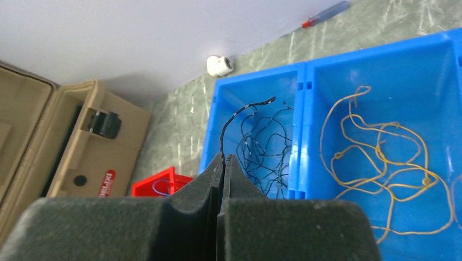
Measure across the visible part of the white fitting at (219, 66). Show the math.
True size ~ 6.0 cm
Opposite edges: (207, 66), (232, 66)
Apparent size = 232 - 207 = 25 px
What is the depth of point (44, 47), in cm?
52.6
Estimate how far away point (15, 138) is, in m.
0.606
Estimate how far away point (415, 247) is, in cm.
26.7
